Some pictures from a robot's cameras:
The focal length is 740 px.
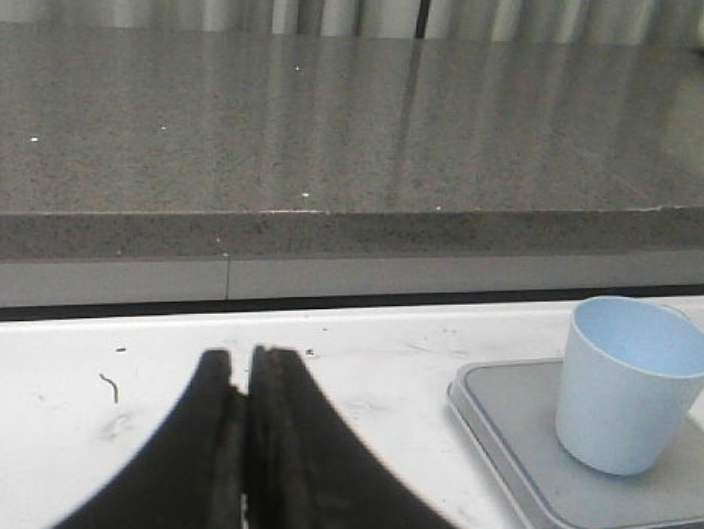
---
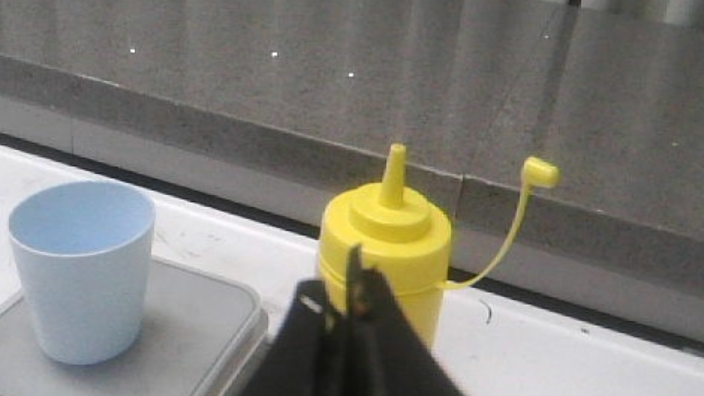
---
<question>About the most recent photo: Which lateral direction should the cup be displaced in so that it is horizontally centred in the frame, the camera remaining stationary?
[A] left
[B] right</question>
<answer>[B] right</answer>
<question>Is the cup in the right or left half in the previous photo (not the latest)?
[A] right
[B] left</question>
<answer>[A] right</answer>
